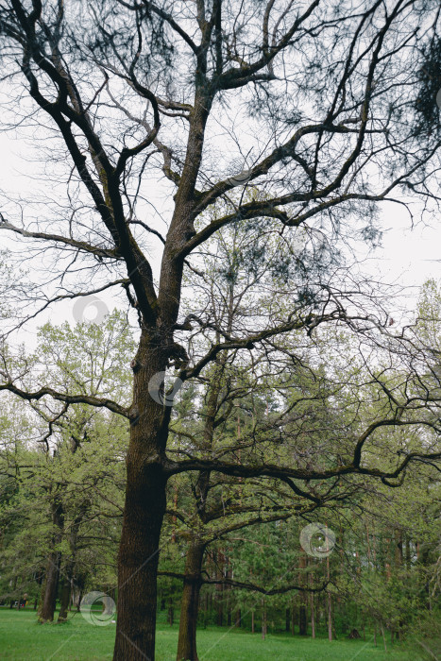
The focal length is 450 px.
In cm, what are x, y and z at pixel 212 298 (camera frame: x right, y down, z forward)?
(-8, -29, 407)

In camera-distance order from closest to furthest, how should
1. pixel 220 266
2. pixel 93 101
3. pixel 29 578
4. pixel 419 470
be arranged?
pixel 93 101, pixel 220 266, pixel 419 470, pixel 29 578

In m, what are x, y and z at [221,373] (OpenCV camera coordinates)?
(0.01, 0.50, 5.20)

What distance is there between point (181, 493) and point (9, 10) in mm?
8549

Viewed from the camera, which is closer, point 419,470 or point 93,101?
point 93,101

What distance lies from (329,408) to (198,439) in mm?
4763

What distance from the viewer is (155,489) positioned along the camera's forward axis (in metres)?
4.41

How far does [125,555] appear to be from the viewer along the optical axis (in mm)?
4230

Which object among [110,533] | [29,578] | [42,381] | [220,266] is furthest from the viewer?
[29,578]

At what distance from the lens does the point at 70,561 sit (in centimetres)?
1190

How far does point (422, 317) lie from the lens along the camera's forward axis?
133 inches

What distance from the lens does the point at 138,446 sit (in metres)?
4.52

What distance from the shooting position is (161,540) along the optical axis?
7.83 m

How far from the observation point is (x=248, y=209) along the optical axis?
4477 millimetres

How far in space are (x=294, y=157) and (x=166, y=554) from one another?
902 cm

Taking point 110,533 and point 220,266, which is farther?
point 110,533

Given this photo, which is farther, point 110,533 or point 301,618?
point 301,618

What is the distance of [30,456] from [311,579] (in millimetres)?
15177

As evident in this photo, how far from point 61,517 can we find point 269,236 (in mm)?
13699

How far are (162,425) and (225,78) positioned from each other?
10.5 feet

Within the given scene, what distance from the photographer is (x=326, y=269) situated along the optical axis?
4.15 m

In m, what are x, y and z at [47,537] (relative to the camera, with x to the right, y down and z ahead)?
(-5.02, 6.02, 13.02)

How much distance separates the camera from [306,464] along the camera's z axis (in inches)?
200
